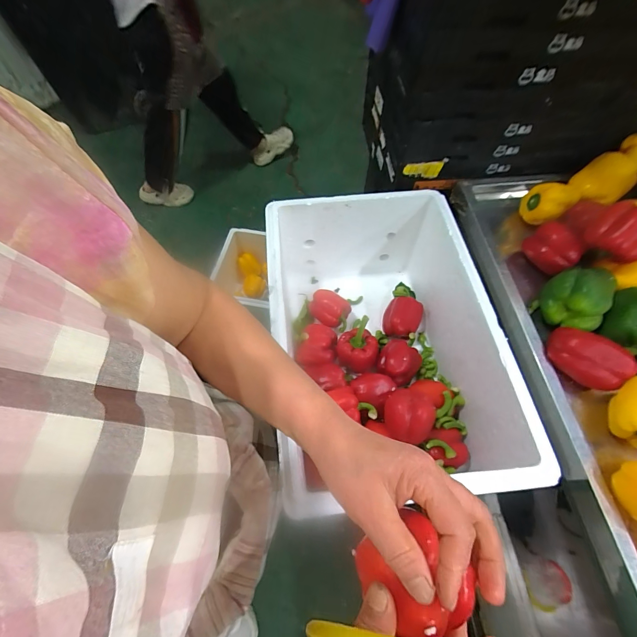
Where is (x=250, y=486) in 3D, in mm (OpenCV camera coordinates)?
(-72, 179, 346)

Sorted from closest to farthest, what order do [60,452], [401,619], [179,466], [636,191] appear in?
[60,452] → [179,466] → [401,619] → [636,191]

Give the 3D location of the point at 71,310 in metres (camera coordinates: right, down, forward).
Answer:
(-0.116, -0.004, 0.153)

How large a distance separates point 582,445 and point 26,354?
22.02 inches

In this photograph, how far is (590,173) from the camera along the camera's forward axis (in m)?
0.60

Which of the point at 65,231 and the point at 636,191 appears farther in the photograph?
the point at 636,191

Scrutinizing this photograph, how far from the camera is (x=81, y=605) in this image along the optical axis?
0.12m

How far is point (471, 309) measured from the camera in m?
0.55

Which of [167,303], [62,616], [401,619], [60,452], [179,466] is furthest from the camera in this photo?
[167,303]

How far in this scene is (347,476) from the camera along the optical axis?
0.23 meters

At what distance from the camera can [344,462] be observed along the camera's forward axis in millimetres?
240

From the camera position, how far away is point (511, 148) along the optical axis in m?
0.62

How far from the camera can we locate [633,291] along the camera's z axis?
1.540 ft

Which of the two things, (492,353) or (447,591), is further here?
(492,353)

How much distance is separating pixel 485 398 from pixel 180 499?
0.49 metres

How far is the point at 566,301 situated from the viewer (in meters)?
0.48

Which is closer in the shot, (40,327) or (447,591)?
(40,327)

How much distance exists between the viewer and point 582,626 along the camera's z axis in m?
0.72

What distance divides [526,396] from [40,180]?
0.56 meters

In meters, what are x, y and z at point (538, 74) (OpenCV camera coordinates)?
(0.344, -0.382, 0.509)

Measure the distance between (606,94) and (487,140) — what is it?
0.589 ft

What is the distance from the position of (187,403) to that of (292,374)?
0.356ft

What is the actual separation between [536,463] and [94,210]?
51.2cm
